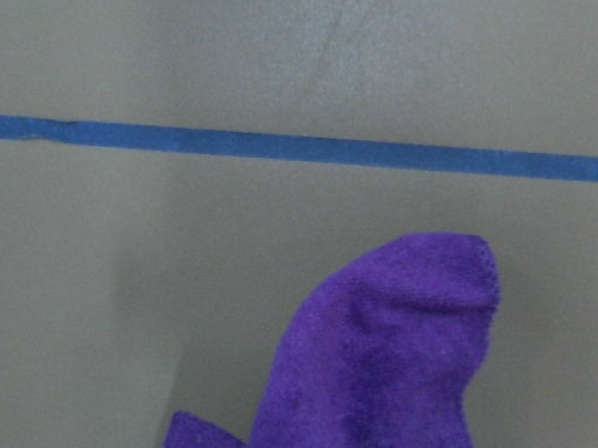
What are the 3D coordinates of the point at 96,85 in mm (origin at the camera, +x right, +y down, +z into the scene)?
(-82, -56, 215)

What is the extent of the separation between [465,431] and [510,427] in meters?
0.02

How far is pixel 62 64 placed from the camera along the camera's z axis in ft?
0.71

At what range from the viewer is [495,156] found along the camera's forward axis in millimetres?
215

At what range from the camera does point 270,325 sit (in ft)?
0.69

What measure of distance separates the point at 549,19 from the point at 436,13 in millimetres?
46

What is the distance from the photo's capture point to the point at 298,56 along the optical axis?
21.6cm

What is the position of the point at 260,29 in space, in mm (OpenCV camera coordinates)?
(-16, -79, 217)

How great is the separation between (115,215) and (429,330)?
0.425 feet

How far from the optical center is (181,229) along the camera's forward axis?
0.21m

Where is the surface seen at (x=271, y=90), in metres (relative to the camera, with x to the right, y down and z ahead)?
(-0.011, -0.054, 0.215)

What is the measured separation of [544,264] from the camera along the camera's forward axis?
0.21 meters

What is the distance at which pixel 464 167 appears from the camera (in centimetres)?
21.5

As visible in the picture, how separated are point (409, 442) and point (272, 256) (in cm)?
8.5

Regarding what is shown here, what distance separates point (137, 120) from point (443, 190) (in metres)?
0.12

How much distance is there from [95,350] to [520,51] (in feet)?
0.68

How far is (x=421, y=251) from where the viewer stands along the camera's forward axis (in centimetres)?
20.5

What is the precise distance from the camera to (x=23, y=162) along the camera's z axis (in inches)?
8.38
